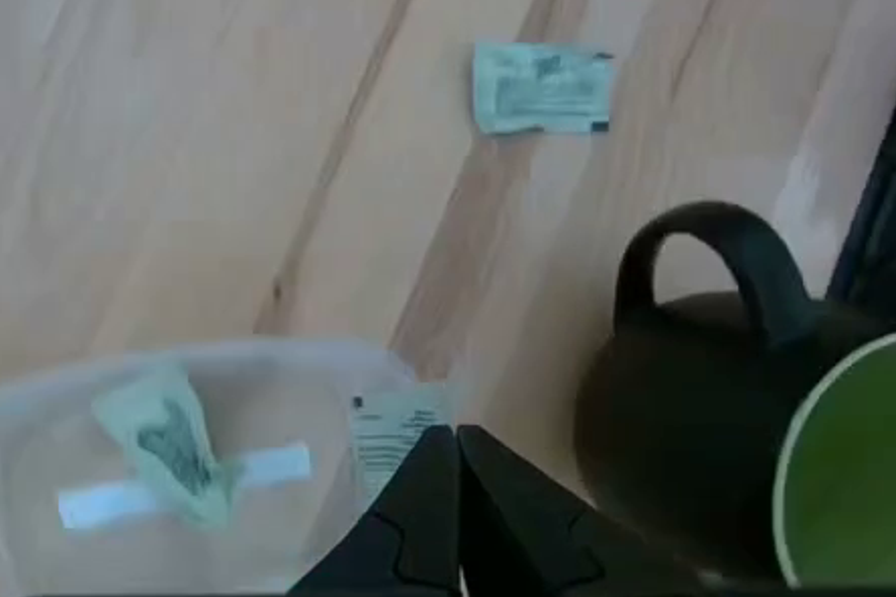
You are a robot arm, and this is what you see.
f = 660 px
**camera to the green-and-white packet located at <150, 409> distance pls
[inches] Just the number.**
8.4

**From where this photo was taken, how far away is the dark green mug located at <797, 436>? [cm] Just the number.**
15.9

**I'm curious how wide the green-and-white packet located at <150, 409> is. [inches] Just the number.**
1.0

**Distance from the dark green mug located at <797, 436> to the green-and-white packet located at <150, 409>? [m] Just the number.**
0.186

